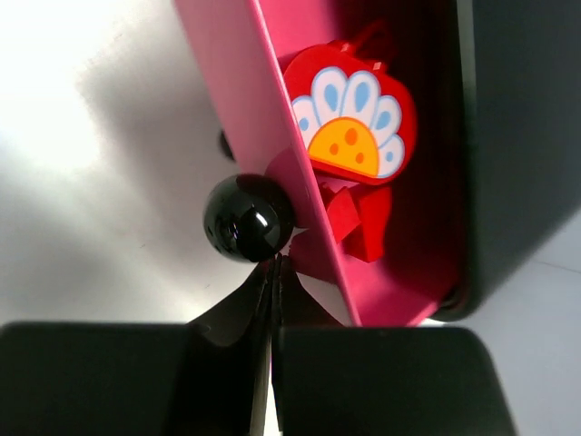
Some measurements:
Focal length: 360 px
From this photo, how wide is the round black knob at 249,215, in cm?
2.9 centimeters.
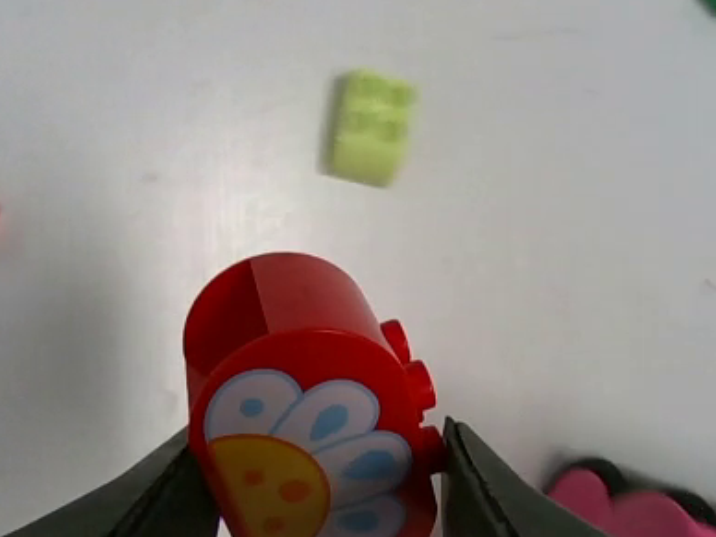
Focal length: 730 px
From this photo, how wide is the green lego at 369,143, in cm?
3.4 centimeters.
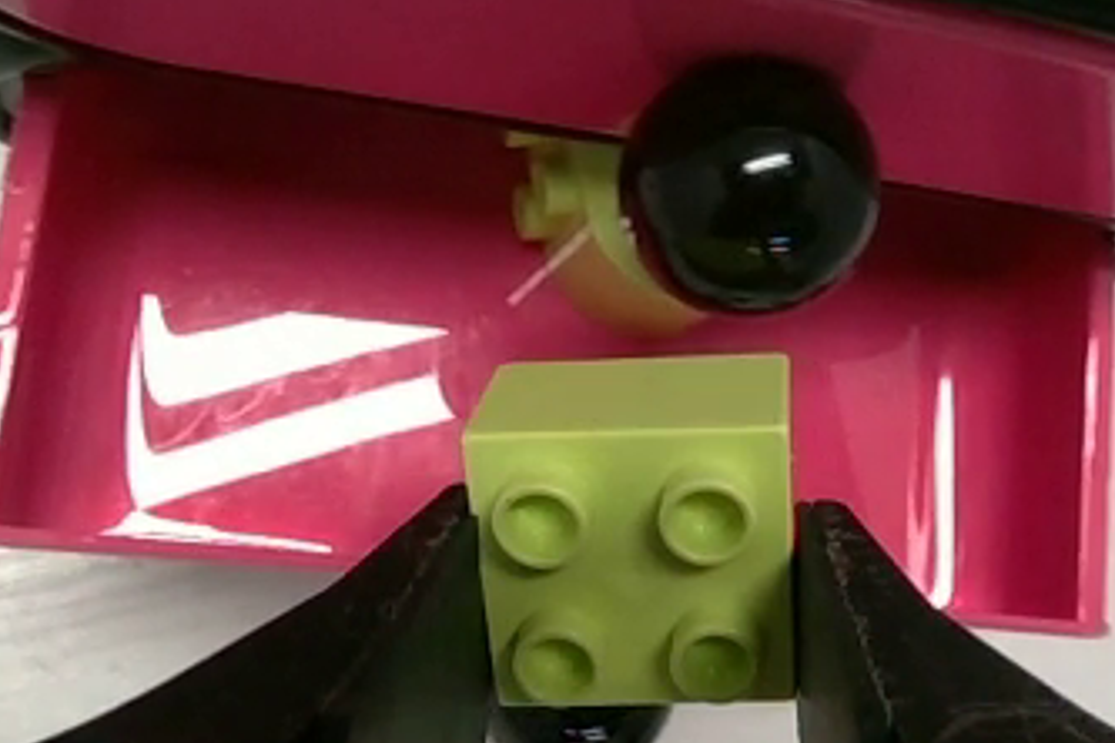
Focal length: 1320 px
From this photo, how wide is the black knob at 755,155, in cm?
2.9 centimeters.
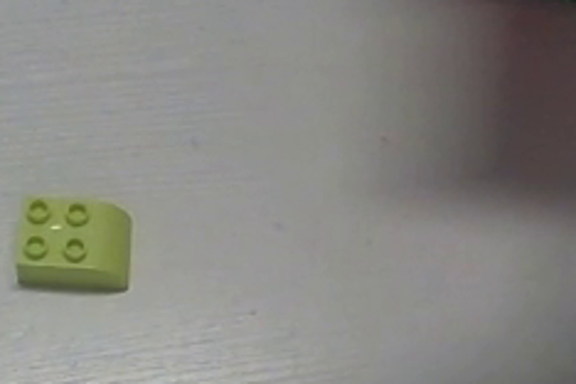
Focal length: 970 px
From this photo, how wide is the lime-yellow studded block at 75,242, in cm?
4.7 centimeters.
